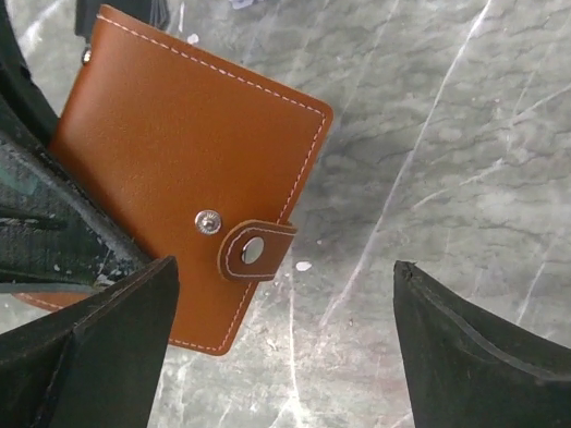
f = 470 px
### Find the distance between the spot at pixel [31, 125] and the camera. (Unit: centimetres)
15.3cm

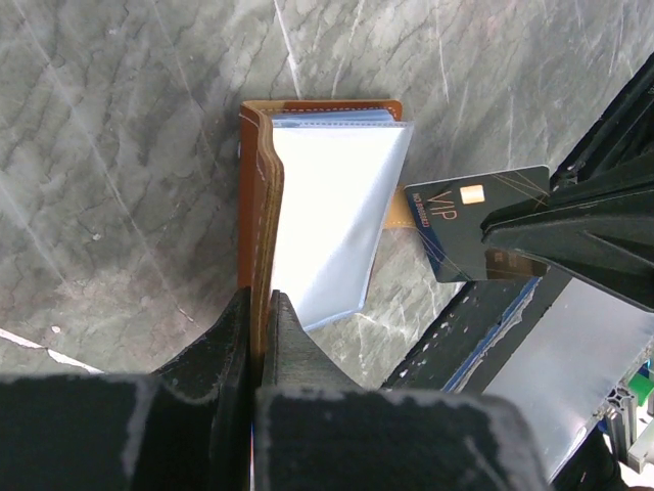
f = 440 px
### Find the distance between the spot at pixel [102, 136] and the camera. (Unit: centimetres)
13.0cm

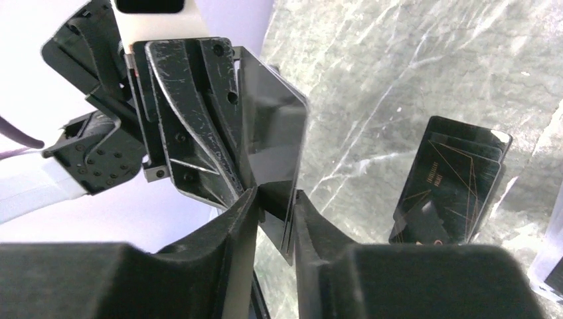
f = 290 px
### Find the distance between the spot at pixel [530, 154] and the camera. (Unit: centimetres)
15.3cm

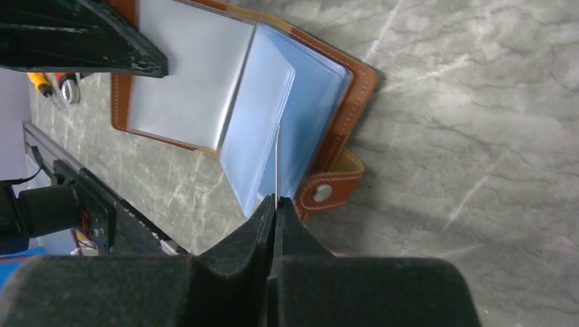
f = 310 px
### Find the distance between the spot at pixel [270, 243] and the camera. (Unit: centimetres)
9.0cm

